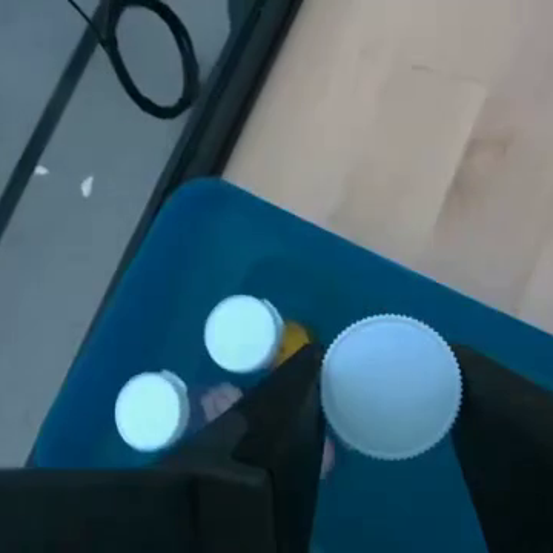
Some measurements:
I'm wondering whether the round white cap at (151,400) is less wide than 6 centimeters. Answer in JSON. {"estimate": true}
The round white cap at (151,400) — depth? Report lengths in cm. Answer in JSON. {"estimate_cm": 17}
